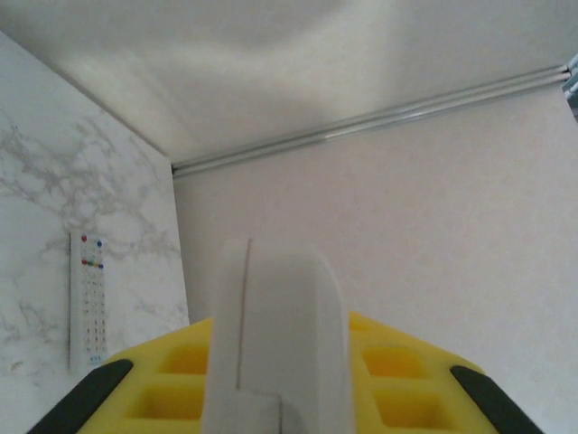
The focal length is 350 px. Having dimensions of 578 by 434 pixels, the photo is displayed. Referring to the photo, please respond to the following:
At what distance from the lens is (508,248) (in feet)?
2.477

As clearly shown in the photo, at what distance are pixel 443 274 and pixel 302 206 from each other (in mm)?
351

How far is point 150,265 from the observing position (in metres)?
0.655

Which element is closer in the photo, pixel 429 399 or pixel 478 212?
pixel 429 399

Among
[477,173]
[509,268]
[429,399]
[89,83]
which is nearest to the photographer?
[429,399]

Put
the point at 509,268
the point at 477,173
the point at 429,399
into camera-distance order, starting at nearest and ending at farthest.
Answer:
the point at 429,399
the point at 509,268
the point at 477,173

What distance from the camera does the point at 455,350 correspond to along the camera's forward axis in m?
0.730

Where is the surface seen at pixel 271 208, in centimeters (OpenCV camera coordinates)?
(-4.0, -1.7, 86.7)

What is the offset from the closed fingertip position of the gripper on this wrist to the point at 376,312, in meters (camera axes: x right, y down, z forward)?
(0.192, 0.182, 0.678)

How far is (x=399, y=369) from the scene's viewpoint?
0.065 metres

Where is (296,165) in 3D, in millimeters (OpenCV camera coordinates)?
(22, -125, 882)

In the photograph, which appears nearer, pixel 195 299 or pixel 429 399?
pixel 429 399

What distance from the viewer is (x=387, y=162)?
2.767 ft

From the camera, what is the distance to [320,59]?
62.0cm

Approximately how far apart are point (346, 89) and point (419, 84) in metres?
0.165

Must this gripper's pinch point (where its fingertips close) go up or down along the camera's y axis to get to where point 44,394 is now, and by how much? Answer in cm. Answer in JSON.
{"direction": "down", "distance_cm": 16.3}

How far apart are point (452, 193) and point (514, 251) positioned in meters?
0.176

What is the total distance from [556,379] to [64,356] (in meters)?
0.854

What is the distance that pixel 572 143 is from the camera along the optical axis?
77.7 cm

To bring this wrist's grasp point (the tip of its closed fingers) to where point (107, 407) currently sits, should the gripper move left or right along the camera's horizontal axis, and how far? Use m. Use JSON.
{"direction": "left", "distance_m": 0.028}

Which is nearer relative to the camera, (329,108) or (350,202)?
(329,108)

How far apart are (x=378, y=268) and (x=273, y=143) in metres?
0.392

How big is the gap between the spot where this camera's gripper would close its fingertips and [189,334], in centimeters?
3.1

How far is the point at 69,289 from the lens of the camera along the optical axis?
445 mm

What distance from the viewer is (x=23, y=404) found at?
1.156 feet

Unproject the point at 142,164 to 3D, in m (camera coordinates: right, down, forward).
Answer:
(-0.293, -0.103, 0.710)

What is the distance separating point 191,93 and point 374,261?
0.519 meters
